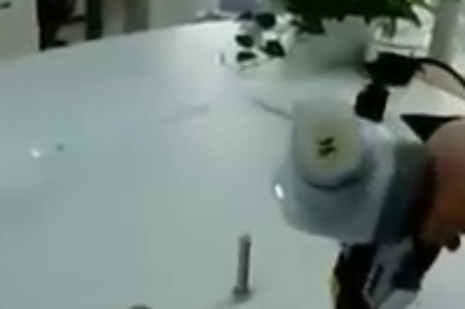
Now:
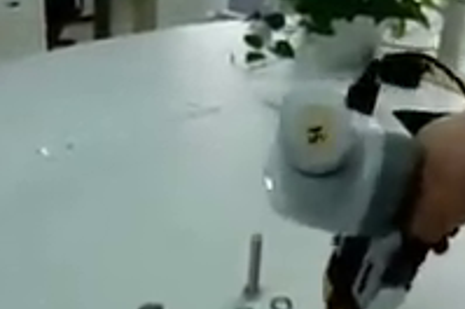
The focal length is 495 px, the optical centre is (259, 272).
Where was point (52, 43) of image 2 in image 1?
[45, 44]
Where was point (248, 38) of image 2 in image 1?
[239, 38]
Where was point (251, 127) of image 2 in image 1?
[241, 126]
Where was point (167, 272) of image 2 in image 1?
[157, 271]
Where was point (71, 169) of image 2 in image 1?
[63, 170]
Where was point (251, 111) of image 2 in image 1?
[241, 110]
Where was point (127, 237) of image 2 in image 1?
[119, 238]
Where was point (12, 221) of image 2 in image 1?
[5, 222]
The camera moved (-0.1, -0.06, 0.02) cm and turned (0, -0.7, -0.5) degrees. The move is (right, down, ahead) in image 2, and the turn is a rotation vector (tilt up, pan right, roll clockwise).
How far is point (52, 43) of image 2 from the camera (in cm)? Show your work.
Match in image 1: (45, 44)
Lens distortion: too large to triangulate
Depth by eye ≈ 321.2 cm
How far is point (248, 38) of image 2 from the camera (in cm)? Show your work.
Match in image 1: (239, 38)
Lens distortion: too large to triangulate
Depth by eye ≈ 91.2 cm
